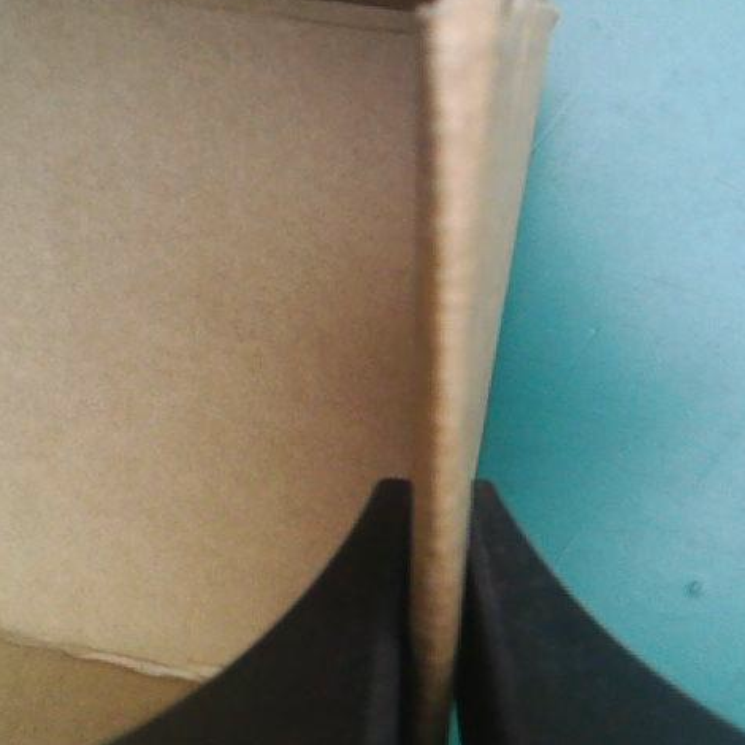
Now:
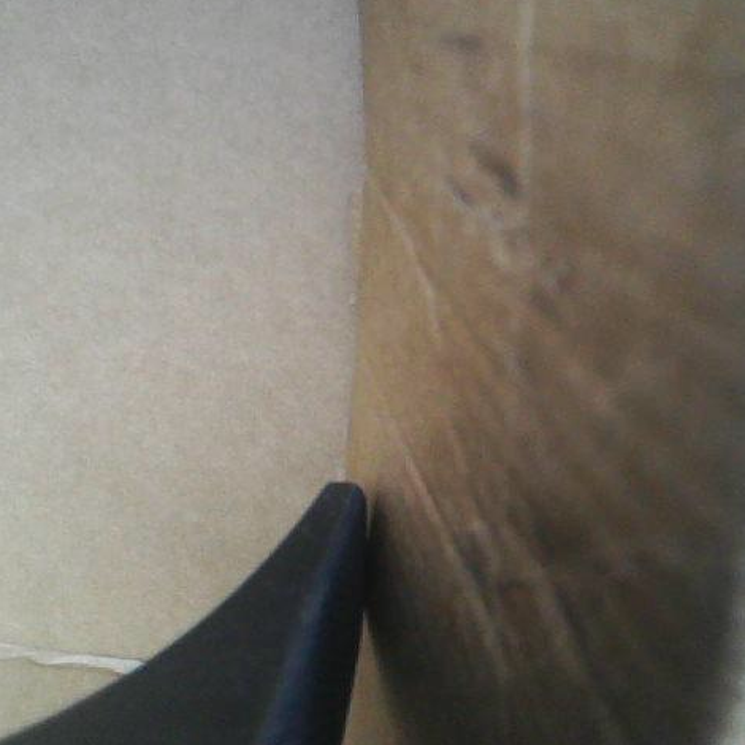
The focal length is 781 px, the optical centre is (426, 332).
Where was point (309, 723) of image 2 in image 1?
on the gripper
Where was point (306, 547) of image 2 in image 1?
on the gripper
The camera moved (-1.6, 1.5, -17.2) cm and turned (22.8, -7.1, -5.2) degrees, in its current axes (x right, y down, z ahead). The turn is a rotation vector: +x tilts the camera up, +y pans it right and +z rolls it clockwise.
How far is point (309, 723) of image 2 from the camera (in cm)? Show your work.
In image 1: it moves with the camera, so can't triangulate
Depth ≈ 7.3 cm
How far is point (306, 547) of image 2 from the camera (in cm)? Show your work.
In image 1: it moves with the camera, so can't triangulate
Depth ≈ 9.5 cm
